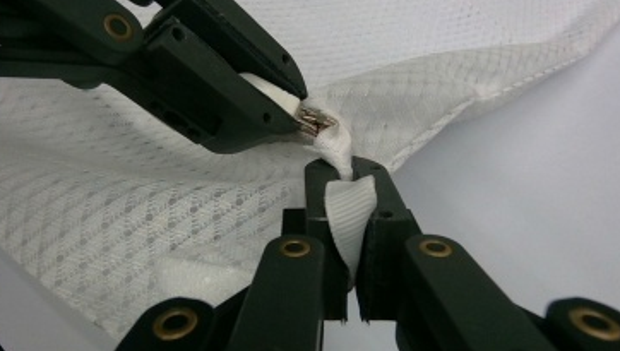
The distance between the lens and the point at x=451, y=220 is 7.4 inches.
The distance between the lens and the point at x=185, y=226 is 5.3 inches.
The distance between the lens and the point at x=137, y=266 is 5.2 inches.
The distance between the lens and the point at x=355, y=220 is 3.1 inches.
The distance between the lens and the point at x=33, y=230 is 5.7 inches.
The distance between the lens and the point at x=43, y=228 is 5.5 inches.
